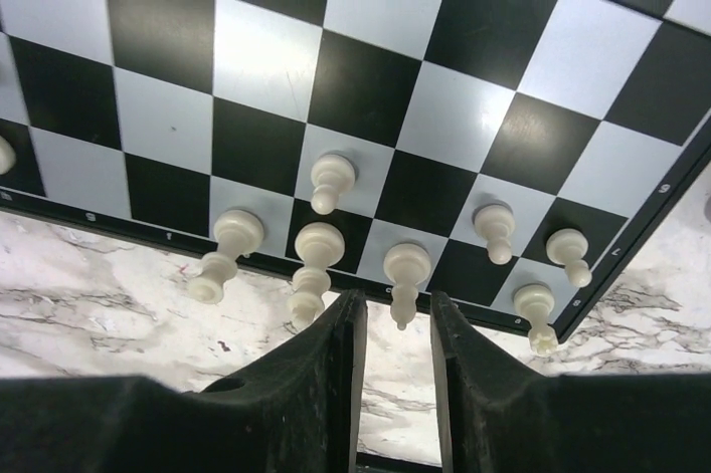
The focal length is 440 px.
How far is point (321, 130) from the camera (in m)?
0.151
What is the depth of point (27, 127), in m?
0.153
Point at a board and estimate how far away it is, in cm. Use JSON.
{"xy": [286, 60], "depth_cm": 13.7}
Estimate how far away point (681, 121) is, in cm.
14.5
